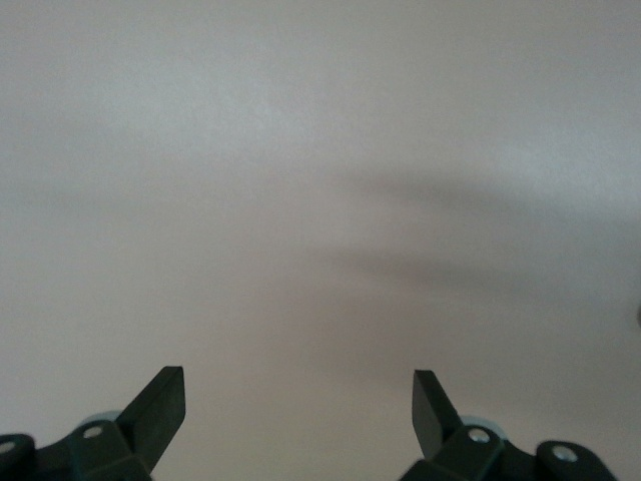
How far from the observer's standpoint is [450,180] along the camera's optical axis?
496 millimetres

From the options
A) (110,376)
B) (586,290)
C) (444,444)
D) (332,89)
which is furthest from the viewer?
(110,376)

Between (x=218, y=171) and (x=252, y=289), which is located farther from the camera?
(x=252, y=289)

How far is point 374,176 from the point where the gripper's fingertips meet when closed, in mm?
374

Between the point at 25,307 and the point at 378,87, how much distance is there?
1.918ft

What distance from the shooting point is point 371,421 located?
58.1 cm

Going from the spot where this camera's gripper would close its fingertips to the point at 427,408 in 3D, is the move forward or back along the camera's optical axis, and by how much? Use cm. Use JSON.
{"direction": "back", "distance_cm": 3.6}

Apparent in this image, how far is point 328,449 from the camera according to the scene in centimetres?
59.6

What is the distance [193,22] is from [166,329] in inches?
16.10

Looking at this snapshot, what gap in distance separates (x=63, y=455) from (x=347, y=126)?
0.446m

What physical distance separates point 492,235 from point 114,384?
1.935 ft

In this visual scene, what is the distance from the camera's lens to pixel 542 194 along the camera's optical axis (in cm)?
49.5

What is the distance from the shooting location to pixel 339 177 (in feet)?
1.644

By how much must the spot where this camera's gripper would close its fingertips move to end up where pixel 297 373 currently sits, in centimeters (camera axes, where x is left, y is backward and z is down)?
(2.7, -40.4, 12.6)

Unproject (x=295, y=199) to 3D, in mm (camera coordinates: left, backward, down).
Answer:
(36, -510, -59)

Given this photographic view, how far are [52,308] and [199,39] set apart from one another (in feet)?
1.414

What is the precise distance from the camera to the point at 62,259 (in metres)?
0.543

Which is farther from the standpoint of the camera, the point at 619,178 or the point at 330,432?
the point at 330,432

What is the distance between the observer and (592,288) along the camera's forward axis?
52.0cm

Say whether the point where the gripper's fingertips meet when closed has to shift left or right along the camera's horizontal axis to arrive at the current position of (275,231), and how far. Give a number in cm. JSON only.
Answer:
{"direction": "left", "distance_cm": 5.4}

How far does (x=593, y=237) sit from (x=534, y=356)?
18.0 centimetres

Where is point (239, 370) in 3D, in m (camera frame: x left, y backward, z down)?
(0.123, -0.571, 0.185)

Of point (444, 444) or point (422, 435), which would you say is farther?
point (422, 435)

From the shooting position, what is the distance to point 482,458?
95 millimetres

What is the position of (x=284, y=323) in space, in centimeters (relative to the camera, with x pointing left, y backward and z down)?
(5.5, -55.1, 11.1)

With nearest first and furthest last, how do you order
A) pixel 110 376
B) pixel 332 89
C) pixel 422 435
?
pixel 422 435
pixel 332 89
pixel 110 376

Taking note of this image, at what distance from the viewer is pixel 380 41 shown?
0.462 m
